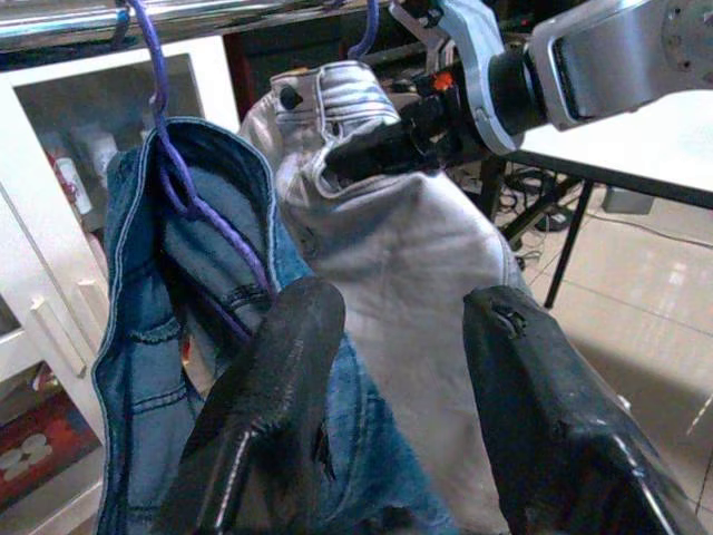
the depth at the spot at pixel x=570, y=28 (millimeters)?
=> 222
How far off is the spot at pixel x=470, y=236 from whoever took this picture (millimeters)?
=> 282
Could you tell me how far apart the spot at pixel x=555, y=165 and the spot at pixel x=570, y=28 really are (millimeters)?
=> 344
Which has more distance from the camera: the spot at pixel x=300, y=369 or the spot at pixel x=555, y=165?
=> spot at pixel x=555, y=165
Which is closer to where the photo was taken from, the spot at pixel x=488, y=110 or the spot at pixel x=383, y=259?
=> spot at pixel x=488, y=110
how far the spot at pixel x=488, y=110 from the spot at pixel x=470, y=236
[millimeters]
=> 74
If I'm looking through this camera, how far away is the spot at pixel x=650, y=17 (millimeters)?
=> 203
